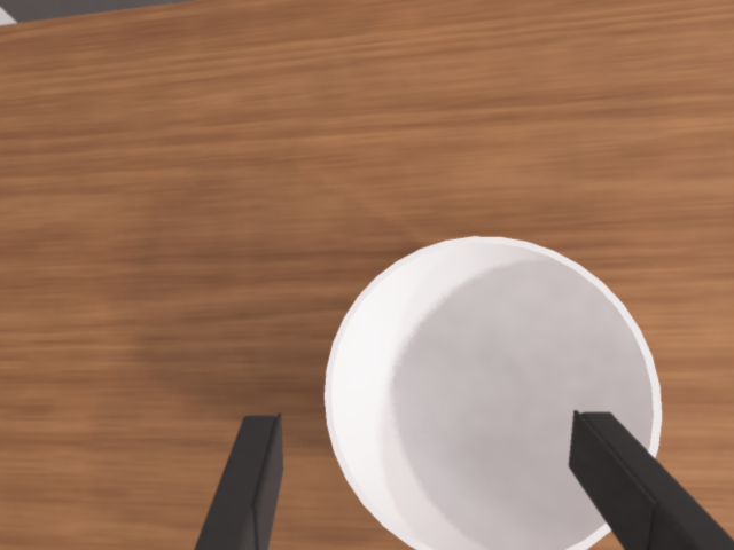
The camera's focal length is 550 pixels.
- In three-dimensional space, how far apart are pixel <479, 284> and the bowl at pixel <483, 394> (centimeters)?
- 5.7 centimeters
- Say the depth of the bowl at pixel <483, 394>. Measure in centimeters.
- 28.5 centimeters
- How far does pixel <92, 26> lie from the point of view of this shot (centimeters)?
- 39.2 centimeters
